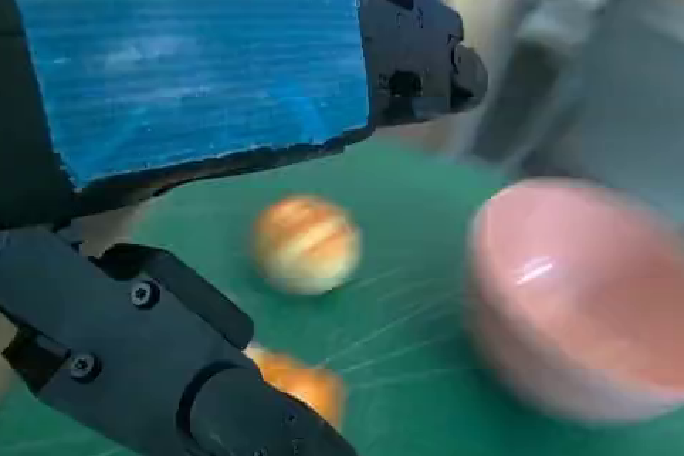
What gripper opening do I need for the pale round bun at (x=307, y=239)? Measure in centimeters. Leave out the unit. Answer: 7.9
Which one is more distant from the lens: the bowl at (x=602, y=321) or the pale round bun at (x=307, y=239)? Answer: bowl
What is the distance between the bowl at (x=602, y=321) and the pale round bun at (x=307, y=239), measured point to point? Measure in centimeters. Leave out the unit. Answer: 25.2
